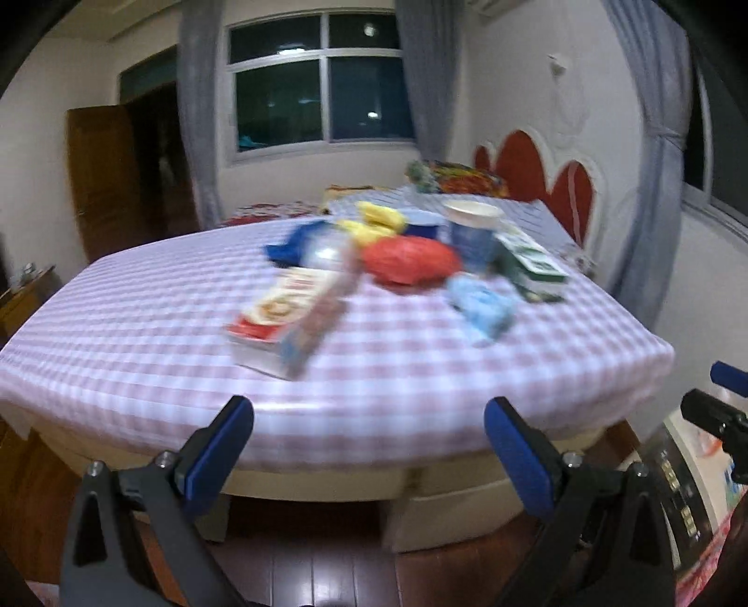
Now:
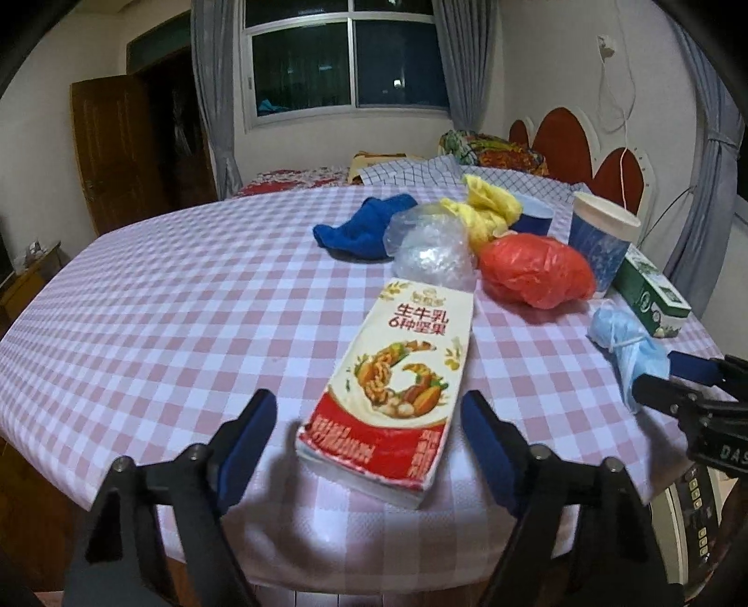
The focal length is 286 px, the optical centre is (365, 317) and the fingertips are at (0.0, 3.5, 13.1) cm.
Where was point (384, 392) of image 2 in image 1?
[271, 312]
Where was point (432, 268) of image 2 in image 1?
[324, 262]
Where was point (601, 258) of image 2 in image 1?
[469, 247]
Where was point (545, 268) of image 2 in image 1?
[399, 254]
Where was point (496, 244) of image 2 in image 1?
[373, 244]
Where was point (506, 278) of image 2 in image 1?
[374, 265]
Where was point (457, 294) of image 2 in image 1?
[331, 273]
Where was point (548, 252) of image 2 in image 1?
[402, 244]
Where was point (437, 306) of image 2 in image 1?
[315, 278]
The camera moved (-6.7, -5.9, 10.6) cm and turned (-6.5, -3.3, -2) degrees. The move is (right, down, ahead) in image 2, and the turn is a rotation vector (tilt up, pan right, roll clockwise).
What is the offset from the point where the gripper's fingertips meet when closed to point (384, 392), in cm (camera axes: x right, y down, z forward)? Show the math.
Match in image 1: (271, 312)
Lens distortion: small
Corrected for the turn = (271, 312) rotated by (6.5, 3.3, 2) degrees = (289, 277)
Shift in y = 277 - 392 = -115 px
Pixels from centre = 277 - 317 = -40 px
Depth = (focal length * move down - pixels from centre * move ahead) / shift = (286 * (-5.9) - (-40) * 10.6) / (-115) = (-1687.4 - (-424)) / (-115) = -1263.4 / (-115) = 11.0 cm
Right of the camera = (x - centre x) * depth / focal length = (384 - 365) * 11.0 / 286 = 0.7 cm
Down from the camera = (y - centre y) * depth / focal length = (392 - 317) * 11.0 / 286 = 2.9 cm
Offset = (right, down, depth) - fingertips = (0.7, 2.9, 11.0) - (0.0, 3.5, 13.1) = (0.7, -0.6, -2.1) cm
If I closed now, would that point be between the fingertips? maybe
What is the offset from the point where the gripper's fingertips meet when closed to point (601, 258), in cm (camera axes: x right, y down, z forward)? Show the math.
Match in image 1: (469, 247)
Lens distortion: too large to triangulate
Depth ~ 17.9 cm
Right of the camera ~ 20.3 cm
Down from the camera ~ -5.0 cm
Offset = (right, down, depth) - fingertips = (20.3, -5.0, 17.9) - (0.0, 3.5, 13.1) = (20.3, -8.5, 4.8) cm
If I closed now, would that point be between the fingertips? no
